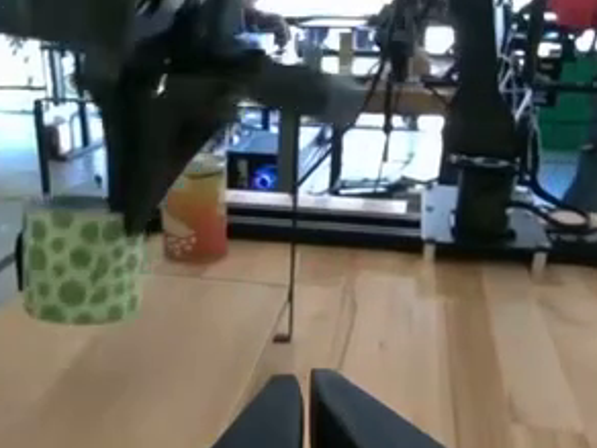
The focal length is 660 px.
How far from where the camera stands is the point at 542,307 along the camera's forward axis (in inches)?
23.17

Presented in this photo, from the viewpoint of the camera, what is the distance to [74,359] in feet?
1.279

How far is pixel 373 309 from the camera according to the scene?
571mm

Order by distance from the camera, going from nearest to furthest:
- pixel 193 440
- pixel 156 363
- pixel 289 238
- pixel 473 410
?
pixel 193 440 < pixel 156 363 < pixel 473 410 < pixel 289 238

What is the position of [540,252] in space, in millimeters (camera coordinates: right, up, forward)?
(234, -29, 669)

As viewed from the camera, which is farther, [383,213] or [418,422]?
[383,213]

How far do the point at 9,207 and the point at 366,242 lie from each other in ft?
9.963

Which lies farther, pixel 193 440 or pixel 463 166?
pixel 463 166

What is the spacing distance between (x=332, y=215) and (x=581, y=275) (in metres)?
0.262

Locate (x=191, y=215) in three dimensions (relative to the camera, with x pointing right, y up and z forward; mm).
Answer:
(-106, 7, 645)

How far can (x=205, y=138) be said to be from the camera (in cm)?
32.5

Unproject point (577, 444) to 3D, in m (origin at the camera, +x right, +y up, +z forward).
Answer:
(0.168, -0.134, 0.405)

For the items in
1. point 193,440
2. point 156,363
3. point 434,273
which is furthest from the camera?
point 434,273

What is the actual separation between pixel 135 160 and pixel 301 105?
0.083m

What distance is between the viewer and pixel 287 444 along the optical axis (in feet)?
0.248

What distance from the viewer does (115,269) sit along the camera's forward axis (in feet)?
1.063

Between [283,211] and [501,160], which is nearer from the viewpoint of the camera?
[501,160]

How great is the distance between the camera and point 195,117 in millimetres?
309

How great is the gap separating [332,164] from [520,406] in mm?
2507

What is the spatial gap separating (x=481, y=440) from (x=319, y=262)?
0.970ft

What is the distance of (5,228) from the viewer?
301.9 cm

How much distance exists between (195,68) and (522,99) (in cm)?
43.0

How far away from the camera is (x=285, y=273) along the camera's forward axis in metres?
0.638
